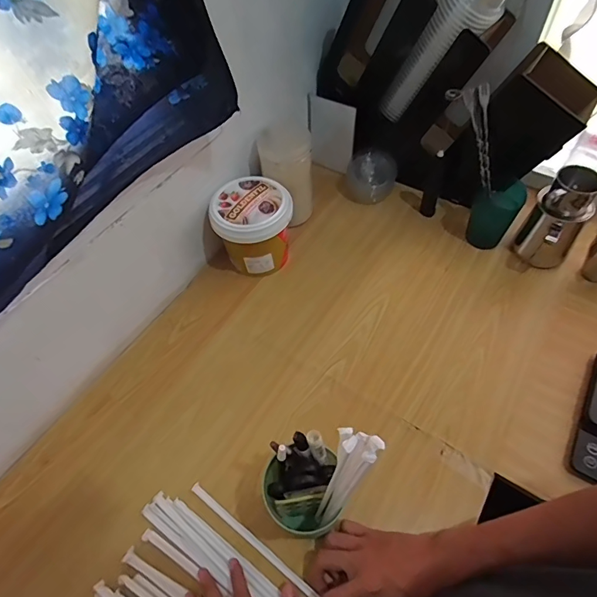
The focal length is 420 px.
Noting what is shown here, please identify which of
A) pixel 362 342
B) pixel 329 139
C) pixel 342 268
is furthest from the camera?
pixel 329 139

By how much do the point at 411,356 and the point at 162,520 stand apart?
0.406 metres

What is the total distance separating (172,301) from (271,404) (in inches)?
9.89

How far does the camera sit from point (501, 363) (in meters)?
0.626

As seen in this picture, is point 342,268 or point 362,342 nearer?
point 362,342

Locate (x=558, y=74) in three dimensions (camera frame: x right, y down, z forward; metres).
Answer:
(0.391, -0.337, 0.634)

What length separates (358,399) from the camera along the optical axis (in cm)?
61.2

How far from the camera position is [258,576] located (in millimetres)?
493

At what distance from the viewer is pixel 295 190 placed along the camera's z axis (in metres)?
0.745

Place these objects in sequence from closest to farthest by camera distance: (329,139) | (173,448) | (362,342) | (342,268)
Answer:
(173,448) → (362,342) → (342,268) → (329,139)

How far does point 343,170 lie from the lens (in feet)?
2.845

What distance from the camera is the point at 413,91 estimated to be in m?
0.716

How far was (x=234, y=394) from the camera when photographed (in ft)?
2.058

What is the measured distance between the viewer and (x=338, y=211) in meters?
0.823

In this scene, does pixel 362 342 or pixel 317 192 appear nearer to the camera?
pixel 362 342

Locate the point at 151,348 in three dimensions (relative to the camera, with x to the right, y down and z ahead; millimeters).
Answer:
(-233, 80, 668)

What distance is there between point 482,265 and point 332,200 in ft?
1.002

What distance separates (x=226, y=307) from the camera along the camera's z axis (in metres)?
0.705

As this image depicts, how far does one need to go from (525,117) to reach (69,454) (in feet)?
2.664

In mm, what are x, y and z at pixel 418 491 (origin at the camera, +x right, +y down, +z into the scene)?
(158, 253, 554)

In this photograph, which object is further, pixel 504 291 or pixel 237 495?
pixel 504 291

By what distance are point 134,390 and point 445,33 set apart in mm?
704

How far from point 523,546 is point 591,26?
2.247 ft
